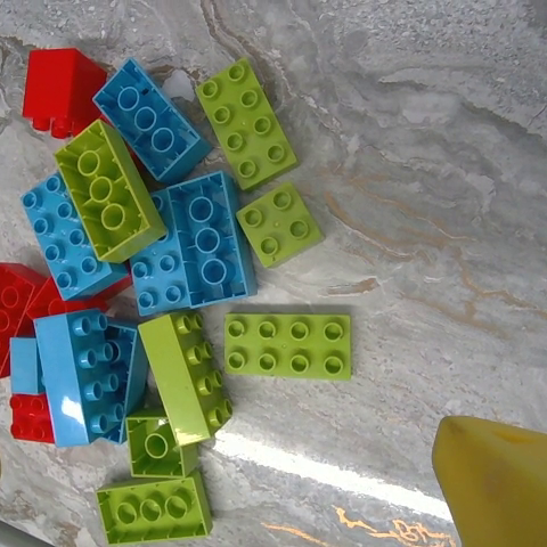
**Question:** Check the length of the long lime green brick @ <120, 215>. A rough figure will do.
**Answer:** Around 7 cm

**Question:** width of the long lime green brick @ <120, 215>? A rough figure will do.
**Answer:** Around 4 cm

